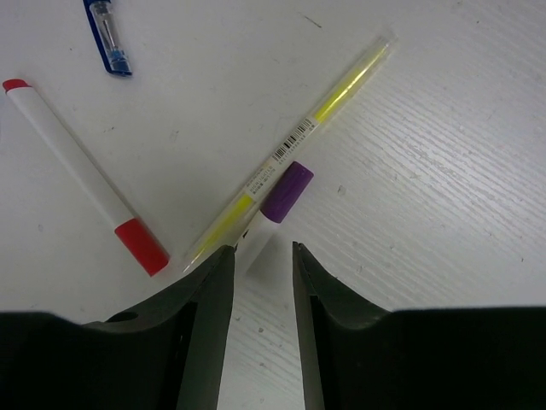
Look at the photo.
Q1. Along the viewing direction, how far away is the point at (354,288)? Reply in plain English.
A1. 17.5 centimeters or so.

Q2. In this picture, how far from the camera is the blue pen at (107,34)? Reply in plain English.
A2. 16.3 centimeters or so.

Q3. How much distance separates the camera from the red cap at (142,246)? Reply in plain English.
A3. I'd estimate 17.4 centimeters.

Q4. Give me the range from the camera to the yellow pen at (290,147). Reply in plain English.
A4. Looks like 16.8 centimeters.

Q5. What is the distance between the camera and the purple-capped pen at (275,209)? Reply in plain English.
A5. It's about 16.8 centimeters away.

